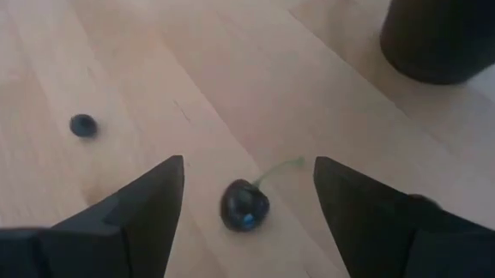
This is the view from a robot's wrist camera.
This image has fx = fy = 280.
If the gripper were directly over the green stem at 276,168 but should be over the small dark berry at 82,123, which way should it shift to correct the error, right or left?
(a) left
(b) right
a
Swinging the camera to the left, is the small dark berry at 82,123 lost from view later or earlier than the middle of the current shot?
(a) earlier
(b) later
b
